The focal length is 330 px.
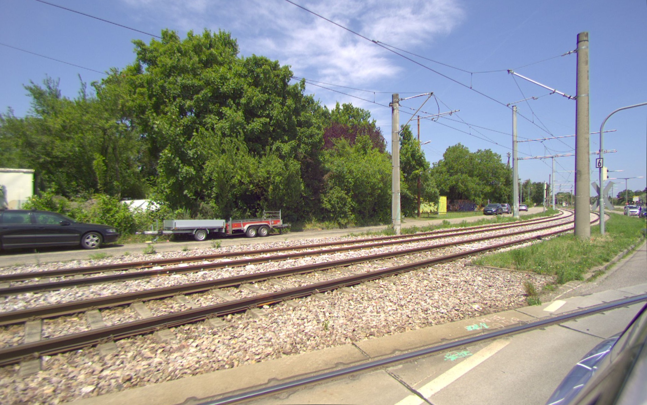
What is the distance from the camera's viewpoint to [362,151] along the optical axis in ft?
84.5

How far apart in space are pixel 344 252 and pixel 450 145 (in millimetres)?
68889

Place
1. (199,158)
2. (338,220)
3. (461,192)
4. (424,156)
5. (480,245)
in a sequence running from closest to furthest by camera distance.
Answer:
(480,245) < (199,158) < (338,220) < (424,156) < (461,192)

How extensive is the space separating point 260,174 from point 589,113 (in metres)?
14.3

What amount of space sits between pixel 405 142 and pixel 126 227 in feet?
90.8

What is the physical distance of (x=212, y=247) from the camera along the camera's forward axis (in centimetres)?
1162

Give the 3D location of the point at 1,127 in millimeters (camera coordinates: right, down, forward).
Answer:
(-17711, -3794, 18638)

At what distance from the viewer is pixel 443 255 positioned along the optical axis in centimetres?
1046

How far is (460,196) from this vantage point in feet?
237

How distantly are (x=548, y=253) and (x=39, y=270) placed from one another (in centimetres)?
1264

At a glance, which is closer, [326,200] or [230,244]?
[230,244]

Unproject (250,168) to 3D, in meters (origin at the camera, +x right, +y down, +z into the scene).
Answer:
(-3.34, -1.42, 16.32)

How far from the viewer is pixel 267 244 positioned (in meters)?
12.6

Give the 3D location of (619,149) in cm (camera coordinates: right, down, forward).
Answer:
(2528, -396, 2819)

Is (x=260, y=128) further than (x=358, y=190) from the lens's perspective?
No

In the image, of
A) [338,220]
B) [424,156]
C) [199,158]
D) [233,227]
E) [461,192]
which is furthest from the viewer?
[461,192]

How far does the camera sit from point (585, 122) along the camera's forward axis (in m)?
12.1

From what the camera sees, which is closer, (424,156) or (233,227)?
(233,227)

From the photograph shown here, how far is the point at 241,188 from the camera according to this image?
1838 cm

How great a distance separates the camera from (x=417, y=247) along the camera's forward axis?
40.5 feet

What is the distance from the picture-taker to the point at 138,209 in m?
15.9

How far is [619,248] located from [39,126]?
26.5 metres

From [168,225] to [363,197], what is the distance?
14.9 meters
